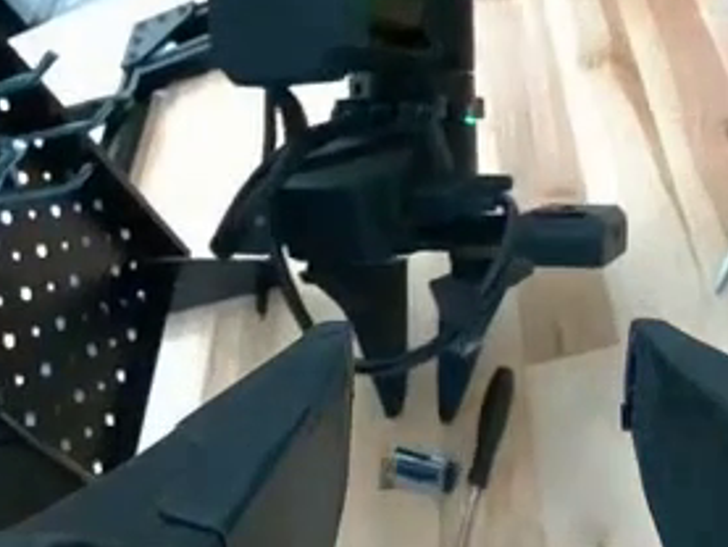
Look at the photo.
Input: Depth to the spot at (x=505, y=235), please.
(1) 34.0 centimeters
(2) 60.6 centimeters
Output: 1
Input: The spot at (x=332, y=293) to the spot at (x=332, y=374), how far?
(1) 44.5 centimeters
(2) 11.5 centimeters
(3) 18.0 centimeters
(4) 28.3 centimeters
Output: 4
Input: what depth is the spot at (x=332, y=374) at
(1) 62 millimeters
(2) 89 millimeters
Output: 2
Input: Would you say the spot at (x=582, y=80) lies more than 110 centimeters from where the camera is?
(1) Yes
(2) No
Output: 2
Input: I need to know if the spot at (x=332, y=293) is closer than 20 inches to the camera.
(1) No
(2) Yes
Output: 2
